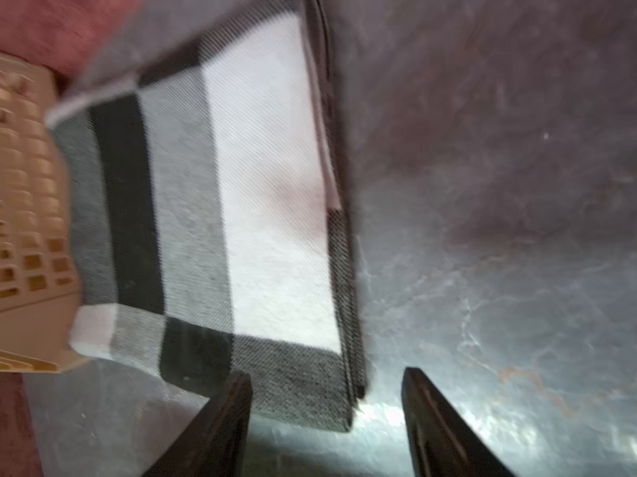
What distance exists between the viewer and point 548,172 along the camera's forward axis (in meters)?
0.111

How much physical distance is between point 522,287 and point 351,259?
0.276ft

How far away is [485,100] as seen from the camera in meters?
0.120

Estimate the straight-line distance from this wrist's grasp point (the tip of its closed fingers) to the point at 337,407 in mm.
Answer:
72

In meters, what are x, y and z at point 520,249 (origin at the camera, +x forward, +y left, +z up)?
(0.119, -0.091, -0.005)

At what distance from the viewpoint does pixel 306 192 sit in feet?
0.475

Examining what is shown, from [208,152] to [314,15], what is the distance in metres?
0.097

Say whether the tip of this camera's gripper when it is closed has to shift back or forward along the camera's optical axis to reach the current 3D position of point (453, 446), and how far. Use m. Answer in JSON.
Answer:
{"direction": "back", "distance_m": 0.035}

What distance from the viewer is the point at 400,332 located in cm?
15.3

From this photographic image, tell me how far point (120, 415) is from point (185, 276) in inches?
11.03

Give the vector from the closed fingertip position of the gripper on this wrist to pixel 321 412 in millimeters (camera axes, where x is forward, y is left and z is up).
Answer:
(62, 0, -45)

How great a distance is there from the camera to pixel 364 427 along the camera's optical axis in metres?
0.172

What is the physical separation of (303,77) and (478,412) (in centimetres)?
18.6

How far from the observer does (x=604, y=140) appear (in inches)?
4.02

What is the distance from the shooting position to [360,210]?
0.156 m

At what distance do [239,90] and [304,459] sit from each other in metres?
0.241

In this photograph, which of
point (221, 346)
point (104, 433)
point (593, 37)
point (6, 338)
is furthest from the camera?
point (104, 433)

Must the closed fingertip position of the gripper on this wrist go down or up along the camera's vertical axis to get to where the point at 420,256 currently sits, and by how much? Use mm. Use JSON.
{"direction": "up", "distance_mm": 41}

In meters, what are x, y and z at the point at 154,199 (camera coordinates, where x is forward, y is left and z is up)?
(0.217, 0.132, 0.030)

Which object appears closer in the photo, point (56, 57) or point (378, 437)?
point (378, 437)

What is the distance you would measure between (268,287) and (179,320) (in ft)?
0.329

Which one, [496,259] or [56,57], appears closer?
[496,259]

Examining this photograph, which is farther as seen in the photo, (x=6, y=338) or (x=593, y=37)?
(x=6, y=338)

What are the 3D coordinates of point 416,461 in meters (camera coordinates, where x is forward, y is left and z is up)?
(0.081, -0.030, -0.063)

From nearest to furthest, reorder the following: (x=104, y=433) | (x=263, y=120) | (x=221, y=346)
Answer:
(x=263, y=120)
(x=221, y=346)
(x=104, y=433)

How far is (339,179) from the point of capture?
0.522 feet

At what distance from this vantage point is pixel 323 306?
0.496 feet
